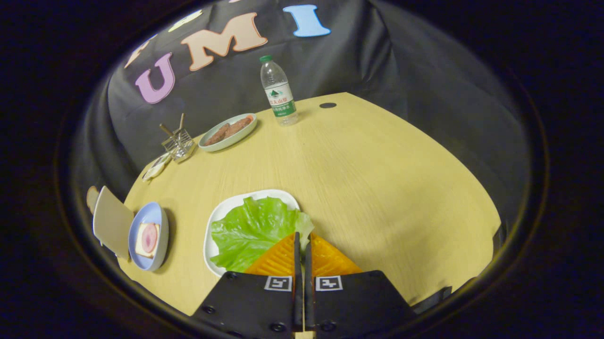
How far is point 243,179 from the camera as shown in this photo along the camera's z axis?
27.2 cm

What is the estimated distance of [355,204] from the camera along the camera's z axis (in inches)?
7.44

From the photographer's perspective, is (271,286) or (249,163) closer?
(271,286)

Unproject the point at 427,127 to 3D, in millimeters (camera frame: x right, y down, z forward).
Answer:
(657, -297, 601)

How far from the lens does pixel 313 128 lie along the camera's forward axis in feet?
1.19

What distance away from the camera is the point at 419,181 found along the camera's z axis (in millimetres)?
189

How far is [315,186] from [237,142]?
292 mm

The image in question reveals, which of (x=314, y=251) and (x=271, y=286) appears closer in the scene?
(x=271, y=286)

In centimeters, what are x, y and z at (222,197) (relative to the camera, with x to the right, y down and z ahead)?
(-15.1, 4.4, 24.9)

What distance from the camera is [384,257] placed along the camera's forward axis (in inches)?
5.02

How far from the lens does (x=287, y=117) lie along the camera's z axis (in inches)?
15.01

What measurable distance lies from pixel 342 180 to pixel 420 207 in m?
0.12

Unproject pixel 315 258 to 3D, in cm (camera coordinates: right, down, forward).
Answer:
(0.7, 7.1, 10.0)

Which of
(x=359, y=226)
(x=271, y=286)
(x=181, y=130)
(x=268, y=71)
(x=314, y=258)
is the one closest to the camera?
(x=271, y=286)

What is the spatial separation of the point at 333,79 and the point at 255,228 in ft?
2.38

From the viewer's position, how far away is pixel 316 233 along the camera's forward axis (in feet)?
0.55

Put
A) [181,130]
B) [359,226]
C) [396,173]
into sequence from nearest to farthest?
1. [359,226]
2. [396,173]
3. [181,130]

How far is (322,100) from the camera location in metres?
0.53

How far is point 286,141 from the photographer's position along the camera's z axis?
339 mm

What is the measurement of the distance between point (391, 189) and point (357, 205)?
0.06 m

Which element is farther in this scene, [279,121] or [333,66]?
[333,66]

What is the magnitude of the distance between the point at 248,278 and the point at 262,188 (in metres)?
0.19

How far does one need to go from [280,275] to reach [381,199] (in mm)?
162
